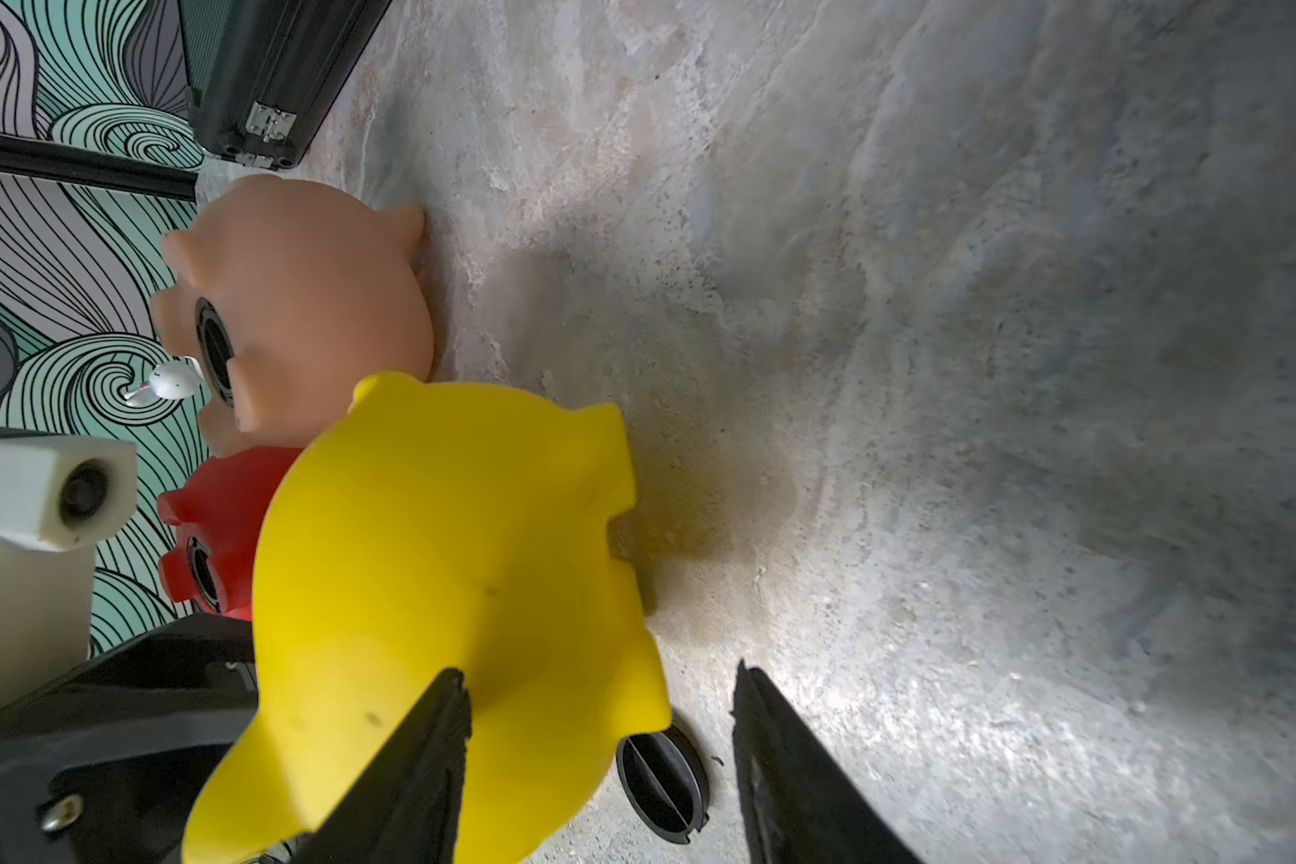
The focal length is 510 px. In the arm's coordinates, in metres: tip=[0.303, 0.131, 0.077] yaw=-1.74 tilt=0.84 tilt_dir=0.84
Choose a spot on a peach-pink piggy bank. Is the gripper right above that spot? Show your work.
Peach-pink piggy bank: at (314, 306)
Where the gripper would land: (765, 581)
Gap right in the image ≈ -0.157 m
Gap up in the image ≈ 0.082 m
Image right, in the arm's axes = (cos(yaw), sin(yaw)) = (cos(-1.74), sin(-1.74)) = (-0.168, -0.986)
Image up, in the arm's axes = (-sin(yaw), cos(yaw)) = (0.986, -0.168)
Move = gap right × image right + gap up × image up = -0.157 × (-0.168, -0.986) + 0.082 × (0.986, -0.168) = (0.107, 0.141) m
New position = tip + move = (0.303, 0.131) + (0.107, 0.141) = (0.410, 0.272) m
Length of the move = √(0.107² + 0.141²) = 0.177 m
Lined up (within 0.02 m)? 0.177 ≥ 0.02, so no
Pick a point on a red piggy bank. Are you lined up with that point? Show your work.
Red piggy bank: at (220, 524)
Where the gripper would land: (765, 581)
Gap right in the image ≈ -0.265 m
Gap up in the image ≈ -0.020 m (as if seen from straight overhead; perspective puts the point's pixel above the landing spot)
Image right, in the arm's axes = (cos(yaw), sin(yaw)) = (cos(-1.74), sin(-1.74)) = (-0.168, -0.986)
Image up, in the arm's axes = (-sin(yaw), cos(yaw)) = (0.986, -0.168)
Move = gap right × image right + gap up × image up = -0.265 × (-0.168, -0.986) + (-0.020) × (0.986, -0.168) = (0.025, 0.265) m
New position = tip + move = (0.303, 0.131) + (0.025, 0.265) = (0.328, 0.396) m
Length of the move = √(0.025² + 0.265²) = 0.266 m
Lined up (within 0.02 m)? 0.266 ≥ 0.02, so no
